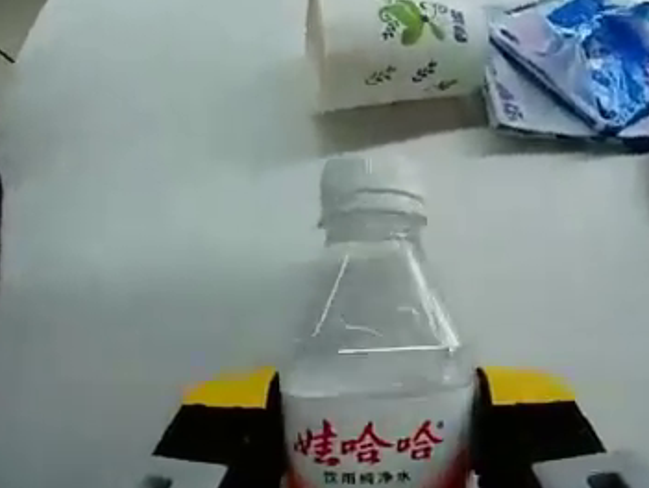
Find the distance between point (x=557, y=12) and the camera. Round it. 20 centimeters.
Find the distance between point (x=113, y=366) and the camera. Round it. 15 centimeters.
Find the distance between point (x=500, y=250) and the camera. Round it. 17 centimeters.
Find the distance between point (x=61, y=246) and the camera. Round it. 17 centimeters.
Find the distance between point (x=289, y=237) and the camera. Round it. 17 centimeters.
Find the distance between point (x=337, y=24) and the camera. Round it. 14 centimeters.
